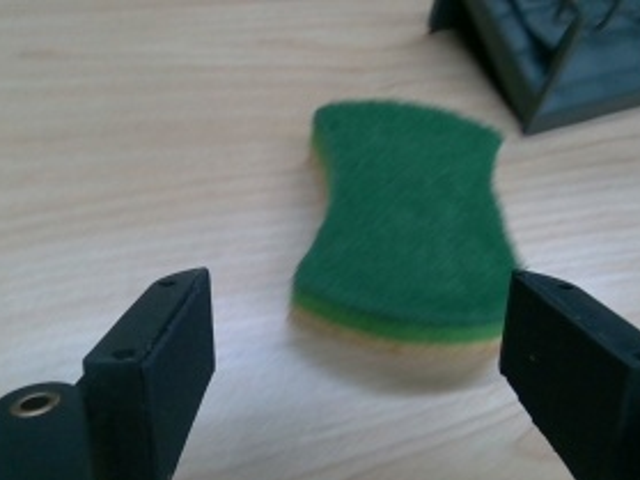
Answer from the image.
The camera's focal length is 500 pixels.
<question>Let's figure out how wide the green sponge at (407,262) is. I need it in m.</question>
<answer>About 0.058m.</answer>
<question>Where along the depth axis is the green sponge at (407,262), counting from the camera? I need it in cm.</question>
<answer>It's 15.7cm away.</answer>
